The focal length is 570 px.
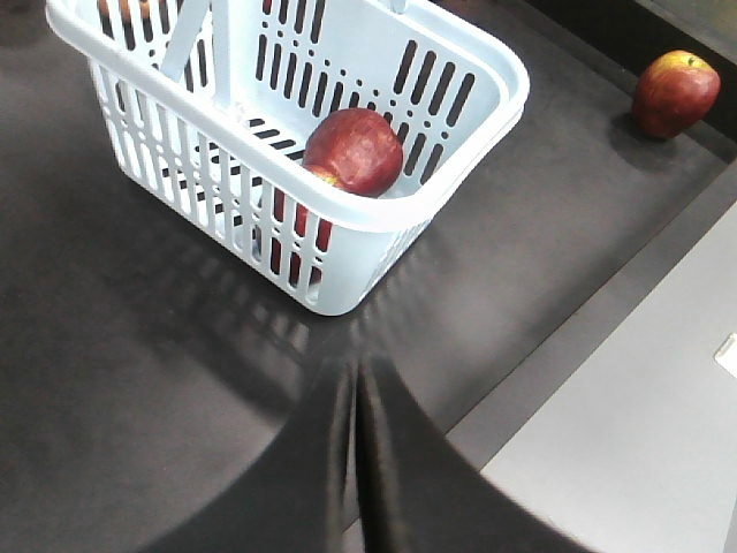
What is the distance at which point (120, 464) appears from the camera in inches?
12.38

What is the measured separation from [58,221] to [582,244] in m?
0.416

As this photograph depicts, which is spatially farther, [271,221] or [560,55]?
[560,55]

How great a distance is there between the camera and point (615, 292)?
386mm

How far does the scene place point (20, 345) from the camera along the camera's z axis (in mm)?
345

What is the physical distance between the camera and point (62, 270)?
38.2 centimetres

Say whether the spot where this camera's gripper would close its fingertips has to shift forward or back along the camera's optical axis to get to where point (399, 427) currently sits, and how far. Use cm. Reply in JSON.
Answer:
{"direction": "back", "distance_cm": 3.4}

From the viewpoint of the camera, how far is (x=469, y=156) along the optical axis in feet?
1.021

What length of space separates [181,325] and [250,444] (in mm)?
91

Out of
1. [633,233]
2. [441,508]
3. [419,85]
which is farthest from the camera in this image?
[419,85]

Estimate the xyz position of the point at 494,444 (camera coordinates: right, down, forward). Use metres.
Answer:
(0.074, 0.102, 0.308)

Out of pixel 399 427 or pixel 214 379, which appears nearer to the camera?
pixel 399 427

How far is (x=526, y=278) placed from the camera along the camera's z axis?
0.458 metres

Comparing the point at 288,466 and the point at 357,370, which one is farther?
the point at 357,370

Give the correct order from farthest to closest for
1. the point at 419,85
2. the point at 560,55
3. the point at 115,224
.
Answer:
the point at 560,55 > the point at 419,85 > the point at 115,224

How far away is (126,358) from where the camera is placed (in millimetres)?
352

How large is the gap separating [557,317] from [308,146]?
0.764ft

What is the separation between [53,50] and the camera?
20.63 inches

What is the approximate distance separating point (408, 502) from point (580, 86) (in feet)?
2.161

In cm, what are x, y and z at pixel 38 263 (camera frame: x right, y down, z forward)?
(-21.3, 0.6, 38.2)

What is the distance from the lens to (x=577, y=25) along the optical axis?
2.313ft

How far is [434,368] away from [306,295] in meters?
0.102

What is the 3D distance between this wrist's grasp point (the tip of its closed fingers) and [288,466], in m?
0.046

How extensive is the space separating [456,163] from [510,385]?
5.16 inches

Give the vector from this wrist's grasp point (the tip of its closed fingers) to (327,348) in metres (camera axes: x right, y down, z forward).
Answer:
(-0.020, 0.034, 0.265)

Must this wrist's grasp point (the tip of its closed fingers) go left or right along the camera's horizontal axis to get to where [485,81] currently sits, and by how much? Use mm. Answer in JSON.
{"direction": "right", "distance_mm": 86}

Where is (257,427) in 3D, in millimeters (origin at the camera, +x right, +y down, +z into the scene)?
(-60, 104, 342)
